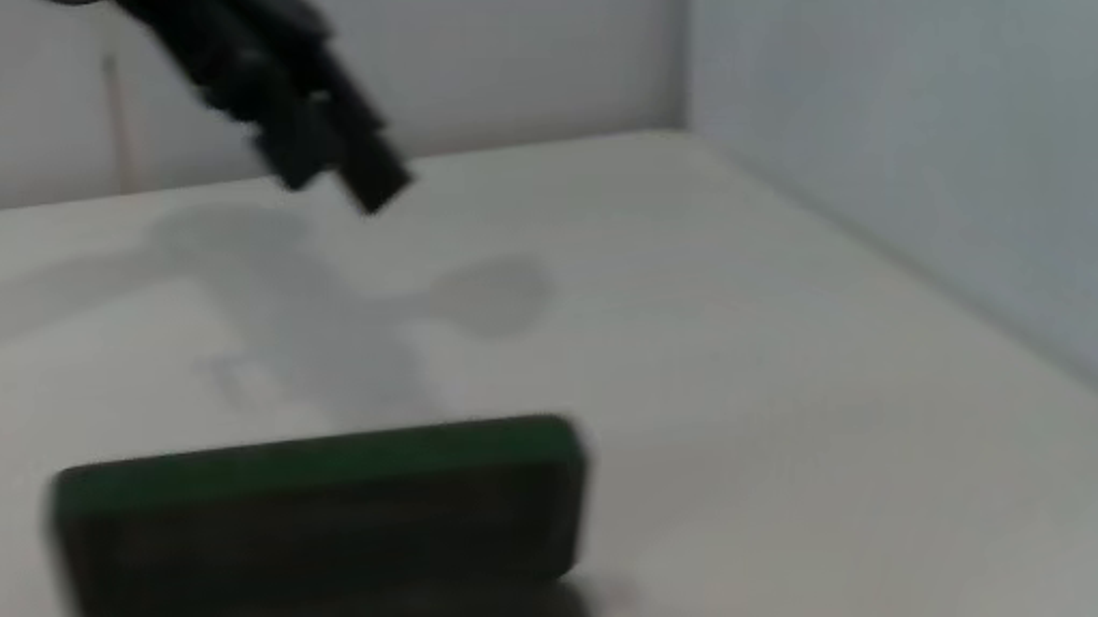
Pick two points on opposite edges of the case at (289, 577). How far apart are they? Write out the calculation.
Physical size ~ 17.5 cm
Edges: (69, 597), (574, 553)
Apparent size = sqrt((574 - 69)**2 + (597 - 553)**2) = 507 px
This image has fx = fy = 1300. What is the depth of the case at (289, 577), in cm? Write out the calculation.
Depth = focal length * physical size / apparent size = 1300 * 17.5 / 507 = 44.9 cm
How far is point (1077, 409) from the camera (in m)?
0.568
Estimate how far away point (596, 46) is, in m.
0.887
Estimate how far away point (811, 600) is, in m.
0.463
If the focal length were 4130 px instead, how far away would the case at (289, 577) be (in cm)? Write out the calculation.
Depth = focal length * physical size / apparent size = 4130 * 17.5 / 507 = 142.6 cm
